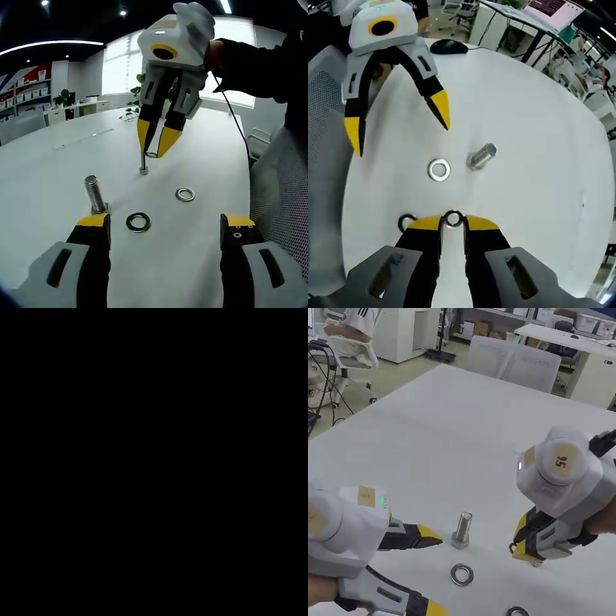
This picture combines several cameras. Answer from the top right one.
Query: From the camera's point of view, is the small washer seen at (453, 219) more than 10 cm away?
a: No b: Yes
Result: b
Query: Checking: how far is the black mouse seen at (449, 47) from my camera right now?
a: 29 cm b: 61 cm c: 14 cm d: 127 cm
Result: a
Query: Find the distance between the spot at pixel (479, 215) and the camera.
a: 20 cm b: 36 cm
Result: a
Query: So how far away from us is the spot at pixel (491, 154) in this picture?
a: 4 cm b: 8 cm c: 16 cm d: 32 cm
Result: c
Query: In this picture, how far from the camera is the spot at pixel (485, 228)?
a: 8 cm b: 4 cm
Result: a
